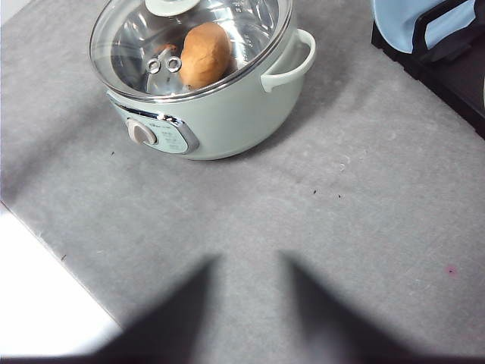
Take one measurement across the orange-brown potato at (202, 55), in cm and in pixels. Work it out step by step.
Actual size ~ 6.2 cm
Edges: (182, 53), (229, 59)
Apparent size = sqrt((229 - 182)**2 + (59 - 53)**2) = 47 px
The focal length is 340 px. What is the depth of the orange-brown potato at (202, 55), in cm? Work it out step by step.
Depth = focal length * actual size / apparent size = 340 * 6.2 / 47 = 44.9 cm
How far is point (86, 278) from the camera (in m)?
0.425
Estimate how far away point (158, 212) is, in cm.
44.5
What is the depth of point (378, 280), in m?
0.352
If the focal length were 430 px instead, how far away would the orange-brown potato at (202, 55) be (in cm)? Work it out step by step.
Depth = focal length * actual size / apparent size = 430 * 6.2 / 47 = 56.7 cm
